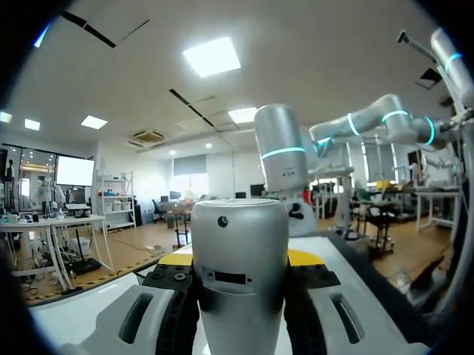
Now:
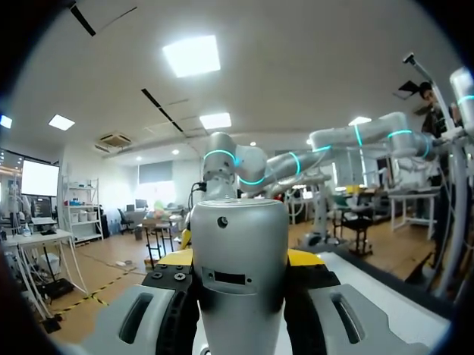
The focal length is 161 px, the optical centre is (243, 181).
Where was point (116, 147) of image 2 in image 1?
[149, 142]
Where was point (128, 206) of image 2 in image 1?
[162, 197]
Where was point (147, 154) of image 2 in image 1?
[180, 148]
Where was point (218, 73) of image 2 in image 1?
[238, 71]
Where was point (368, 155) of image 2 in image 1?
[399, 149]
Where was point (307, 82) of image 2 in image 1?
[328, 74]
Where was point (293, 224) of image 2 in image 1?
[323, 219]
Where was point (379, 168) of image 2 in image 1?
[410, 163]
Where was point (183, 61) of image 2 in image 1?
[203, 63]
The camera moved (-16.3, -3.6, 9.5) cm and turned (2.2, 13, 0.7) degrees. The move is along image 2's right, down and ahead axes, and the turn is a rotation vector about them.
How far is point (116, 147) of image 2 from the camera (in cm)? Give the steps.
Match in image 1: (149, 142)
Lens distortion: too large to triangulate
Depth by eye ≈ 339.9 cm
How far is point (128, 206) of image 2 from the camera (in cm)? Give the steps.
Match in image 1: (162, 197)
Lens distortion: too large to triangulate
Depth by eye ≈ 420.6 cm
